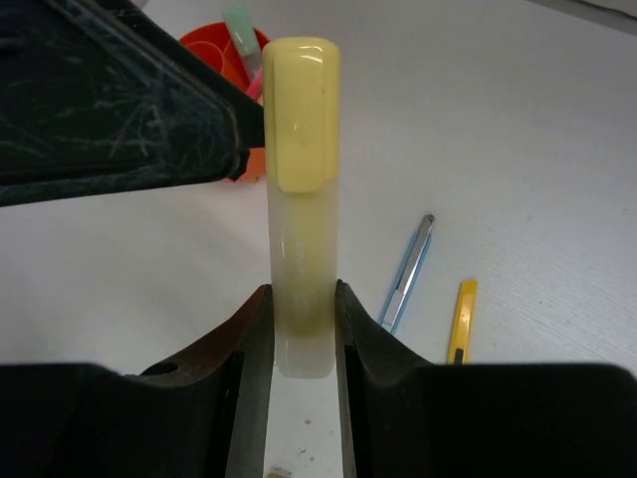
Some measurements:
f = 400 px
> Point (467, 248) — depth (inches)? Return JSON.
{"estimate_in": 14.7}
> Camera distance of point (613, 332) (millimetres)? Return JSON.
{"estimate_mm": 327}
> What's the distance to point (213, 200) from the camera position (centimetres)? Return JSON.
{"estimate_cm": 45.8}
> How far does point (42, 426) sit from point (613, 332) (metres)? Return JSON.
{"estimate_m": 0.405}
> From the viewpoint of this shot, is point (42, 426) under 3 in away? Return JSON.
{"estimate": true}
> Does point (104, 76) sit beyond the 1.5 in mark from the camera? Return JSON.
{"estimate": true}
